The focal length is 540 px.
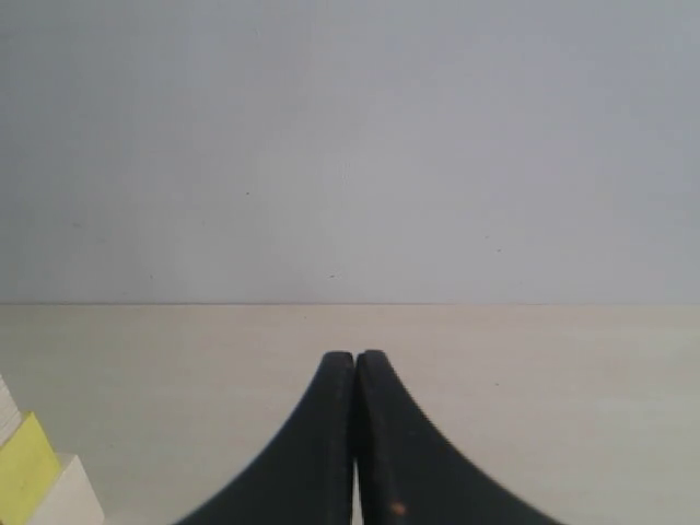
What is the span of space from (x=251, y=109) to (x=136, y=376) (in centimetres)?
33.4

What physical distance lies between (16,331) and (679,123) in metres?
0.836

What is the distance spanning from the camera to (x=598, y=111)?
56.6 centimetres

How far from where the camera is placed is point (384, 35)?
21.73 inches

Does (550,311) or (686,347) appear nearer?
(686,347)

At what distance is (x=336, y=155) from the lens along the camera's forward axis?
2.048 feet

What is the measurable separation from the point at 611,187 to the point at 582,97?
112mm

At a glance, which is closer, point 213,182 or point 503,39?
point 503,39

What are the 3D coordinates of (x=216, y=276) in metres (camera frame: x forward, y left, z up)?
(0.729, 0.179, -0.047)

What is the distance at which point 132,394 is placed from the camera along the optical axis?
1.972 ft

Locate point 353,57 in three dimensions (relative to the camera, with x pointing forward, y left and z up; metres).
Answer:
(0.566, -0.005, 0.193)

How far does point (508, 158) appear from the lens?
1.977ft

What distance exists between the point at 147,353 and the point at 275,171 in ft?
0.894

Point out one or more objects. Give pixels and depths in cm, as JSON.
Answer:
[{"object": "yellow cube", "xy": [24, 470], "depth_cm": 38.1}]

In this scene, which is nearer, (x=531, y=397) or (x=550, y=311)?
(x=531, y=397)

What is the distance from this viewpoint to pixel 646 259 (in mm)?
645

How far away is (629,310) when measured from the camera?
2.196 ft

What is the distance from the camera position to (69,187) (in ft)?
2.253
